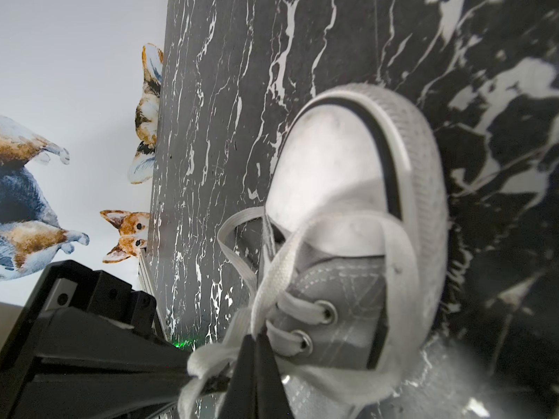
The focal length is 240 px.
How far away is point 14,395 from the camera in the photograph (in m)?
0.083

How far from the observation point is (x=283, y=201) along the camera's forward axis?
0.343 ft

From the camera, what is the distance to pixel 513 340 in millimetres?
85

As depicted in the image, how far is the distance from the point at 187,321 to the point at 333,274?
12.31 inches

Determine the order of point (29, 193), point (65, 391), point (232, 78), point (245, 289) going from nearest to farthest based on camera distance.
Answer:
point (65, 391)
point (245, 289)
point (232, 78)
point (29, 193)

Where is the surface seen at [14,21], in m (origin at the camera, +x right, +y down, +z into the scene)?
(-0.456, -0.302, 0.362)

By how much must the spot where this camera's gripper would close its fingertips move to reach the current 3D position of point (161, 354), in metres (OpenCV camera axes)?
(-0.049, 0.009, 0.006)

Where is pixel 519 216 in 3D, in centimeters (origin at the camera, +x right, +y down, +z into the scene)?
(7.7, 0.2, 8.4)

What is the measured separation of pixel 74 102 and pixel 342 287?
2.008 feet

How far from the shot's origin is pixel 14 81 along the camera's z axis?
38.2 cm

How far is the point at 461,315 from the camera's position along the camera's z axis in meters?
0.095

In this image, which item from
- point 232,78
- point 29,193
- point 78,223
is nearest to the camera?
point 232,78

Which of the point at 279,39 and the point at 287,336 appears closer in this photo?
the point at 287,336

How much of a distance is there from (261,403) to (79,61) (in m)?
0.624

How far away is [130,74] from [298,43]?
19.61 inches

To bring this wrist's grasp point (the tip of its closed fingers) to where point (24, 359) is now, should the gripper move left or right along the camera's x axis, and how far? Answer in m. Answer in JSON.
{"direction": "left", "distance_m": 0.107}

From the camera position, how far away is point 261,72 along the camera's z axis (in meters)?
0.194

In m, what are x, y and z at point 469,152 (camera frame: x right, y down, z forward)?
(0.069, -0.019, 0.094)

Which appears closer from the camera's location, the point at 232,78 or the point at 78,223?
the point at 232,78

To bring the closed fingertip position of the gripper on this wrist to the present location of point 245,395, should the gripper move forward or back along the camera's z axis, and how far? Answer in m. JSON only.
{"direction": "back", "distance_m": 0.027}

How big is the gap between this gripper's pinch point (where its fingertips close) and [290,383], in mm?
37

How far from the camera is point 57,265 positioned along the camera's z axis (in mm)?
121

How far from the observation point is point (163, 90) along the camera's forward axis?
0.443 m

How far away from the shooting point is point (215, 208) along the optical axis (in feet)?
0.844

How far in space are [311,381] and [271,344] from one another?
1.9 cm

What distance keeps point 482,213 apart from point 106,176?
647 mm
